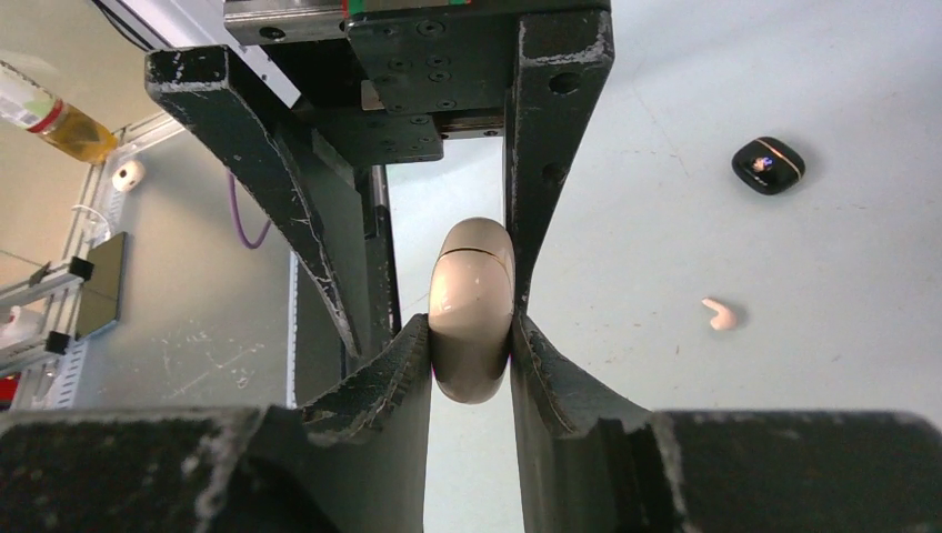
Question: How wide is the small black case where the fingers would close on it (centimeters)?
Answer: 5.1

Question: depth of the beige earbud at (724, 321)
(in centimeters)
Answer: 37.6

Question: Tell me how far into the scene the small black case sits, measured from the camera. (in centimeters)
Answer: 40.6

